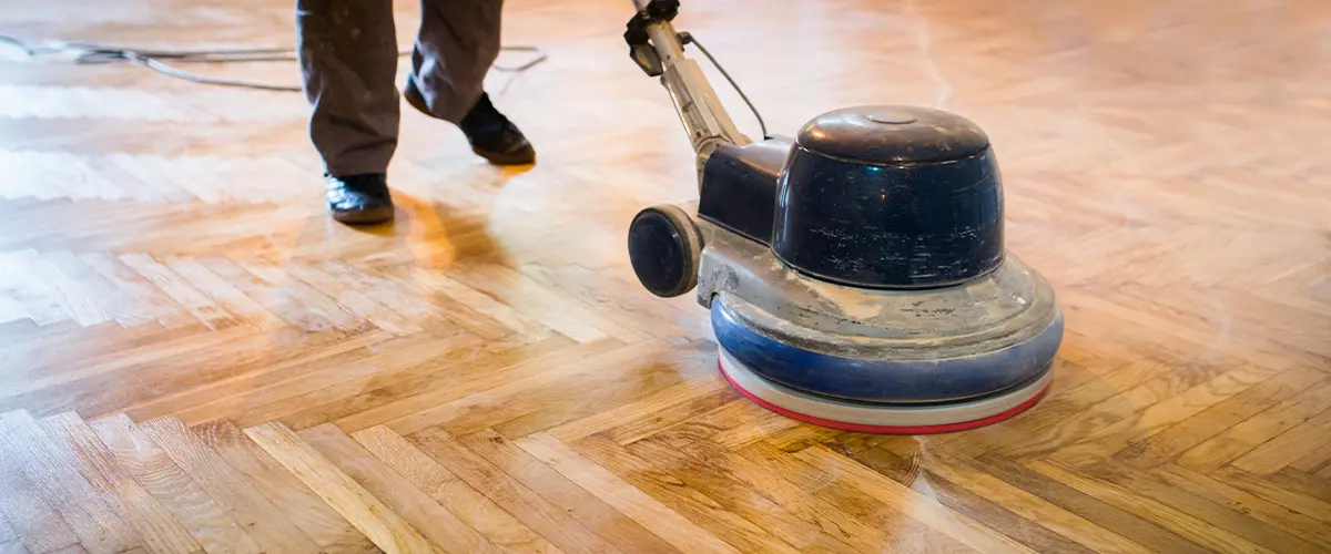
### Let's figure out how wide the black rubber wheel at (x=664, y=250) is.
around 11.5 centimetres

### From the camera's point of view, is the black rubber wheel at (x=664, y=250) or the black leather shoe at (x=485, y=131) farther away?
the black leather shoe

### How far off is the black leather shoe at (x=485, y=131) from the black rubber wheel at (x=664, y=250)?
around 106.5 centimetres

